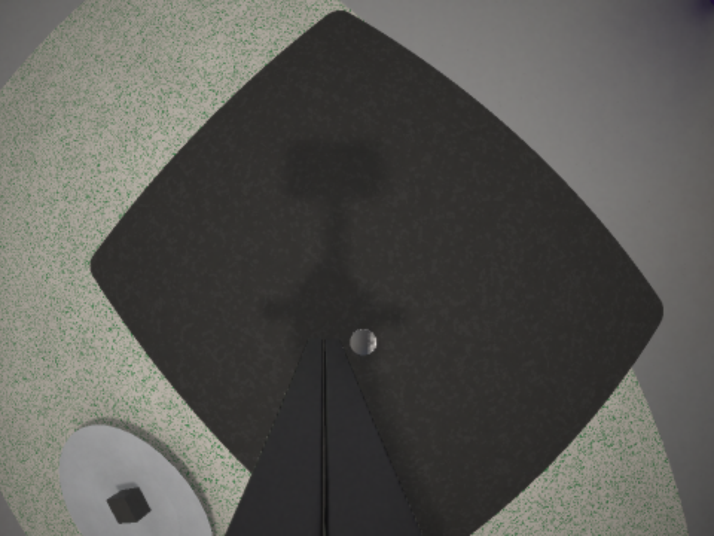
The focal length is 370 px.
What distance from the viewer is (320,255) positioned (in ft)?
1.00

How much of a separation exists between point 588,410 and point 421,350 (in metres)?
0.17

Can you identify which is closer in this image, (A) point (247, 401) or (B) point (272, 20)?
(A) point (247, 401)

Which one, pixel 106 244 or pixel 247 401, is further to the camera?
pixel 106 244

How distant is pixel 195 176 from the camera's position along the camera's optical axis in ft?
1.05

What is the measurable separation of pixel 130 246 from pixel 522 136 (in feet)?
3.42

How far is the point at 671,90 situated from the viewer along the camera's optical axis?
966mm

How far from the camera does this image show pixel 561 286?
292 mm

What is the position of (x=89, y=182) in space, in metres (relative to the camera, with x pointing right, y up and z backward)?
(-0.293, 0.096, -0.328)

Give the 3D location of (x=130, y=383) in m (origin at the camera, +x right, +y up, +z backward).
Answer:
(-0.220, -0.115, -0.305)

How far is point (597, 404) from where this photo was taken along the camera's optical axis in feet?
0.92

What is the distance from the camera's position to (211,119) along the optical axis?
0.32 metres

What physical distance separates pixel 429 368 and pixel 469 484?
0.12m

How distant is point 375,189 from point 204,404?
0.24m

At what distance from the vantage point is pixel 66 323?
1.032ft

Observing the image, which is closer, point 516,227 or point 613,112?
point 516,227

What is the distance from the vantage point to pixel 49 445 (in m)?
0.30

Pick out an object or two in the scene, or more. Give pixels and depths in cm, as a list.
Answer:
- coin (363,341): 29.5 cm
- plate (124,468): 29.3 cm
- block (128,505): 26.1 cm
